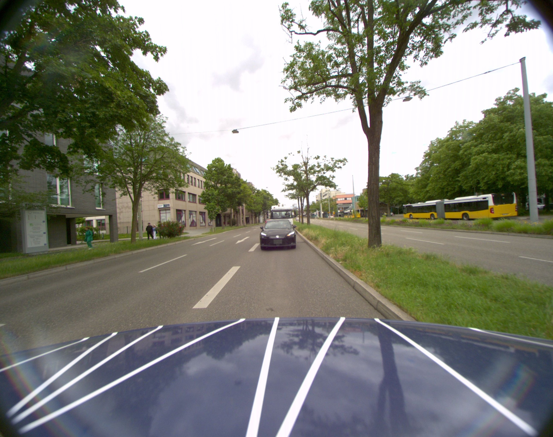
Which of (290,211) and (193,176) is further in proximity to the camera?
(193,176)

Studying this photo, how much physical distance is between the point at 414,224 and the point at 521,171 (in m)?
11.8

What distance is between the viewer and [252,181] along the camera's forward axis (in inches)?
2884

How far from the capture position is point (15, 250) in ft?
44.4

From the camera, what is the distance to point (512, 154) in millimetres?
22758

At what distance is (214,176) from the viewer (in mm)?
30649

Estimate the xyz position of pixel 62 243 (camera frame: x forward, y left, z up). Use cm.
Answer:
(1723, 1911, -204)

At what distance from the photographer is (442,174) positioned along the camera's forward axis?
1238 inches

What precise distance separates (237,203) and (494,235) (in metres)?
37.5

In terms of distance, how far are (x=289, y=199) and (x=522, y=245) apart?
30192 mm

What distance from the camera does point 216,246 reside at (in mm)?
12693

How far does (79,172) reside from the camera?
36.9 ft

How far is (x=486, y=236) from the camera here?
13351 millimetres

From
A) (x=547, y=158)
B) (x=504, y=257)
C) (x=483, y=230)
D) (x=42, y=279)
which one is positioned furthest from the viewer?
(x=547, y=158)

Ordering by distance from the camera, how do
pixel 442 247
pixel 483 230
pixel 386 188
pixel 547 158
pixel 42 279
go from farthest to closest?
pixel 386 188, pixel 547 158, pixel 483 230, pixel 442 247, pixel 42 279

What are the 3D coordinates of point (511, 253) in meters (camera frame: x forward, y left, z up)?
(7.86, -9.45, -1.34)

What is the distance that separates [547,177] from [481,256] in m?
23.7

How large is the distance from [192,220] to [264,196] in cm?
3716

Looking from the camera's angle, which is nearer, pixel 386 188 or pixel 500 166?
pixel 500 166

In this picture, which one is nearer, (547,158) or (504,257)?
(504,257)

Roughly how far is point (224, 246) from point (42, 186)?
15.5 meters

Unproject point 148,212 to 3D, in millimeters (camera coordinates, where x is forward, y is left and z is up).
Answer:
(31279, 20847, 1314)

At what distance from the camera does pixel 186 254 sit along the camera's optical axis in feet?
32.7
